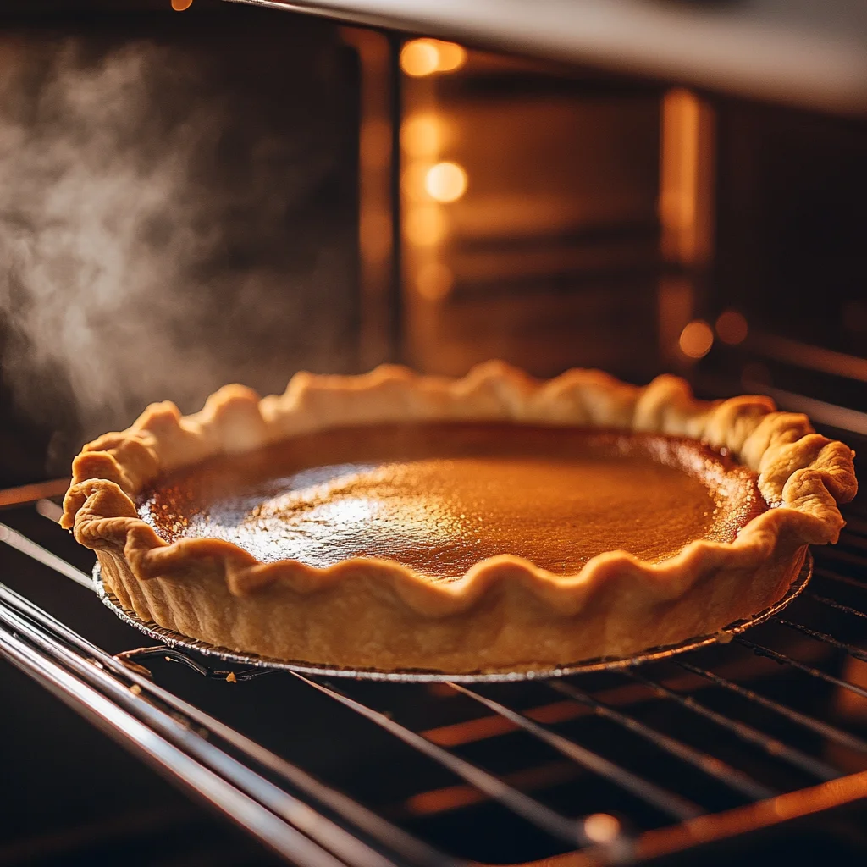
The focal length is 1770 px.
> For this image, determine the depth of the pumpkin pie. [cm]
58.6 centimetres
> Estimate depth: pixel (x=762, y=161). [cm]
79.2 centimetres
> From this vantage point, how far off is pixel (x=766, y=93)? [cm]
40.2 centimetres
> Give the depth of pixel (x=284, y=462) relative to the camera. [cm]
64.8 centimetres
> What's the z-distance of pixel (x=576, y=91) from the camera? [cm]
85.4 centimetres
